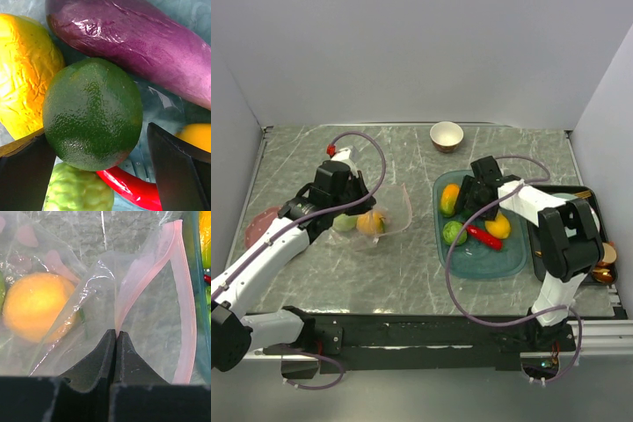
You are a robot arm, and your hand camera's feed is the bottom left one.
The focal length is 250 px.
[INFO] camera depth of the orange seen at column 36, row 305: 24.3 centimetres
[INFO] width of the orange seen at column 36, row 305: 5.3 centimetres
